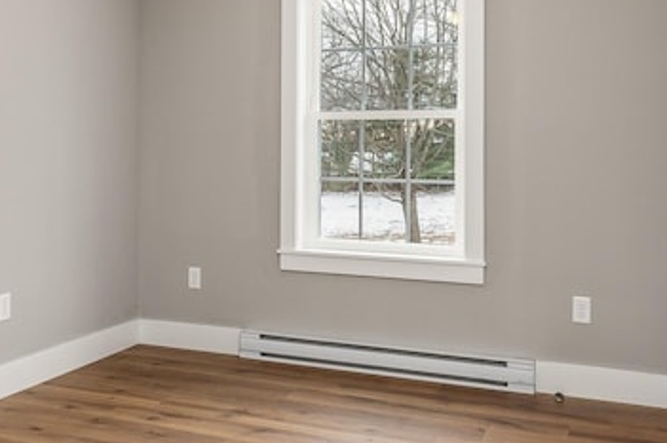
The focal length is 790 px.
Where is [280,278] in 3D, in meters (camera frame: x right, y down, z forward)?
(-0.30, 0.32, 4.45)

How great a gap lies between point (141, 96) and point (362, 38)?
137cm

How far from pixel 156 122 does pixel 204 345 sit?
4.38 ft

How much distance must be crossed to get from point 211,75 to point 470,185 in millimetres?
1592

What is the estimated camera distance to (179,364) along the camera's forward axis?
4.32 metres

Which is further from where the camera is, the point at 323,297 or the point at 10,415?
the point at 323,297

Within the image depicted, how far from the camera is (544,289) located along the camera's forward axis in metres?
4.01

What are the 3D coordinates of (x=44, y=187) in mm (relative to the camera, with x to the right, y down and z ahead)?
(-1461, -170, 3897)

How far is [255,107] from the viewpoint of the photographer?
444 centimetres

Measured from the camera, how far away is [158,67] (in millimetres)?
4603

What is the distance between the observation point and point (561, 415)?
145 inches

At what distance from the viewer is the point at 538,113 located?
395 cm

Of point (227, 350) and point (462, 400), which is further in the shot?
point (227, 350)

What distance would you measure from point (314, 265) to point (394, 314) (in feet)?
1.63

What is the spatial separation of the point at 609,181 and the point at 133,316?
2718mm

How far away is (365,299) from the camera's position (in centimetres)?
429

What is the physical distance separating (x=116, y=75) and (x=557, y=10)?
7.82ft

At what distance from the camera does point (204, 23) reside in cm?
450

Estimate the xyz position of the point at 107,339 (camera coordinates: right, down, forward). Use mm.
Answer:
(-1278, 667, 4434)

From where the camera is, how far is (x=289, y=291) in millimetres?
4430

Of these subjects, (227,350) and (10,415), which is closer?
(10,415)
